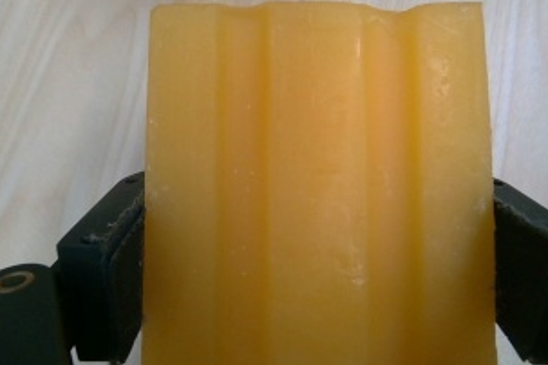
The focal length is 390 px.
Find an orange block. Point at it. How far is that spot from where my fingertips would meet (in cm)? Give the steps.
Where the fingertips would meet: at (306, 194), depth ≈ 11.4 cm
Orange block: at (315, 196), depth ≈ 7.3 cm
Ahead = object depth − fingertip depth = 7.3 − 11.4 = -4.1 cm
Right of the fingertips ≈ -0.2 cm
Down from the fingertips ≈ -0.2 cm
Total distance = √(ahead² + right² + down²) = √((-4.1)² + (-0.2)² + (-0.2)²) = 4.1 cm
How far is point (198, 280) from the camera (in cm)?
7.5
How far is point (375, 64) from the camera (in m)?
0.077
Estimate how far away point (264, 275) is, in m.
0.073
